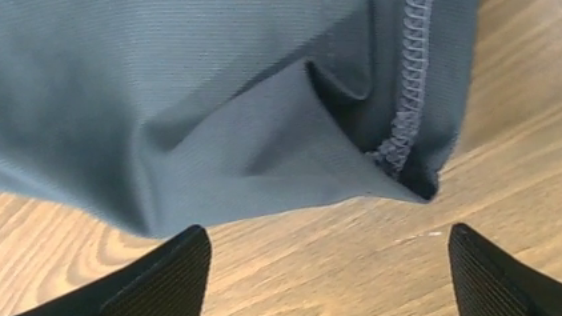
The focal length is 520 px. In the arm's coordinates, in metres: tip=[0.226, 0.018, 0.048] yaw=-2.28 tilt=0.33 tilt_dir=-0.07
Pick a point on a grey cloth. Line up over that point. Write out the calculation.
Grey cloth: at (173, 38)
Going straight down, the gripper lands at: (341, 193)
Gap right in the picture ≈ -0.055 m
Gap up in the picture ≈ 0.042 m
Picture right, in the arm's axes = (cos(yaw), sin(yaw)) = (cos(-2.28), sin(-2.28)) = (-0.651, -0.759)
Picture up, in the arm's axes = (-sin(yaw), cos(yaw)) = (0.759, -0.651)
Move = gap right * picture right + gap up * picture up = -0.055 * (-0.651, -0.759) + 0.042 * (0.759, -0.651) = (0.068, 0.014) m
Goal = tip + move = (0.226, 0.018) + (0.068, 0.014) = (0.294, 0.032) m
Distance to move = sqrt(0.068^2 + 0.014^2) = 0.069 m
Lined up before moving (within 0.02 m)? 0.069 >= 0.02, so no
